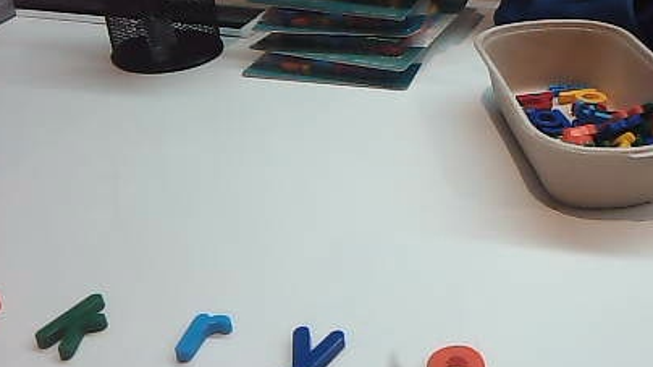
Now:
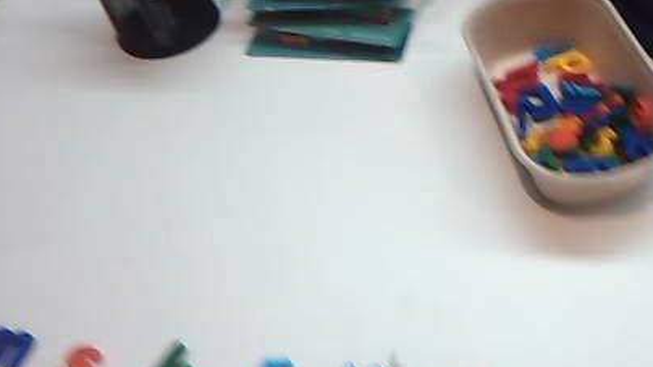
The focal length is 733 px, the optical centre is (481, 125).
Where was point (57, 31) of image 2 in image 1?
[55, 48]
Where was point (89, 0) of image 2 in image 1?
[97, 31]
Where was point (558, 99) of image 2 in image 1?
[572, 120]
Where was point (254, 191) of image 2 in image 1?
[225, 175]
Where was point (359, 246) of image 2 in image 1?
[335, 227]
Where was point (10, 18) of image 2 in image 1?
[11, 37]
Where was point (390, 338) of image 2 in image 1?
[357, 311]
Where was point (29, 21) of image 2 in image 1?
[29, 41]
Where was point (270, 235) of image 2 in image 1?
[235, 211]
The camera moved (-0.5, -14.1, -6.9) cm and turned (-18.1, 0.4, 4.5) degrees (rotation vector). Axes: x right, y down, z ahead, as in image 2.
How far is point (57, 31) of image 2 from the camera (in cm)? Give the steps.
Match in image 1: (55, 48)
Lens distortion: small
Corrected for the turn = (55, 48) rotated by (18.1, -0.4, -4.5) degrees = (-2, -165)
Shift in y = -165 − 31 = -196 px
Pixels from centre = -165 − 125 = -290 px
Depth = (focal length × move down − pixels from centre × move ahead) ÷ shift = (733 × (-14.1) − (-290) × (-6.9)) ÷ (-196) = (-10335.3 − 2001) ÷ (-196) = -12336.3 ÷ (-196) = 62.9 cm
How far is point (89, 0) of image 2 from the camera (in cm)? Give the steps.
Match in image 1: (97, 31)
Lens distortion: small
Corrected for the turn = (97, 31) rotated by (18.1, -0.4, -4.5) degrees = (39, -188)
Shift in y = -188 − 0 = -188 px
Pixels from centre = -188 − 125 = -313 px
Depth = (focal length × move down − pixels from centre × move ahead) ÷ shift = (733 × (-14.1) − (-313) × (-6.9)) ÷ (-188) = (-10335.3 − 2159.7) ÷ (-188) = -12495 ÷ (-188) = 66.5 cm
